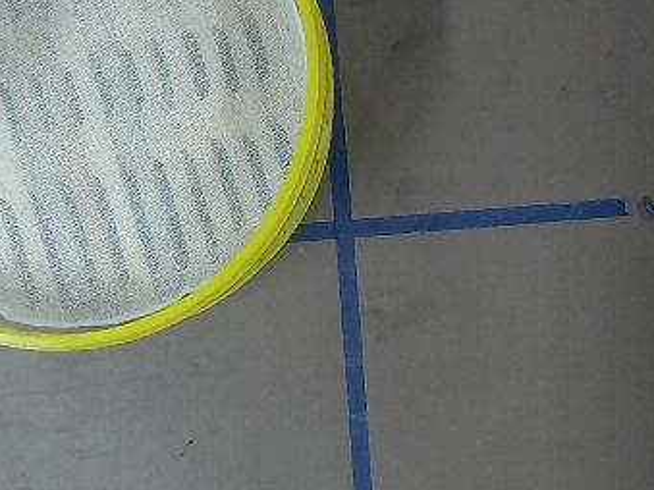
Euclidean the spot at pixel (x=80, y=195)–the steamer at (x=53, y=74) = 5.5 cm
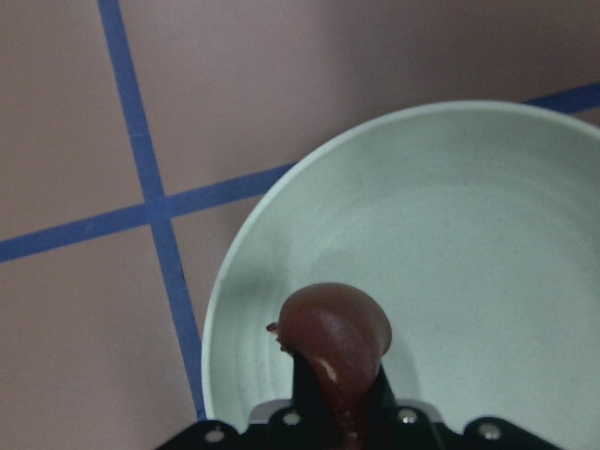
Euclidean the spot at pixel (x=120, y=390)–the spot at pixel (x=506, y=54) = 22.4 cm
